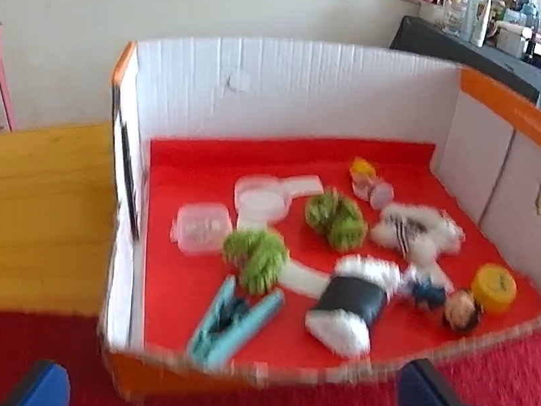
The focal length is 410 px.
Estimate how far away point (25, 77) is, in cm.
115.4
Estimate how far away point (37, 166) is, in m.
0.343
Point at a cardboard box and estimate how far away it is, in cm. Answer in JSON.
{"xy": [173, 89], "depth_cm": 28.6}
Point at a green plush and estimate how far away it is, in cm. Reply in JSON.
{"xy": [258, 255], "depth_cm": 22.0}
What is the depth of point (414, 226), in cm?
26.5
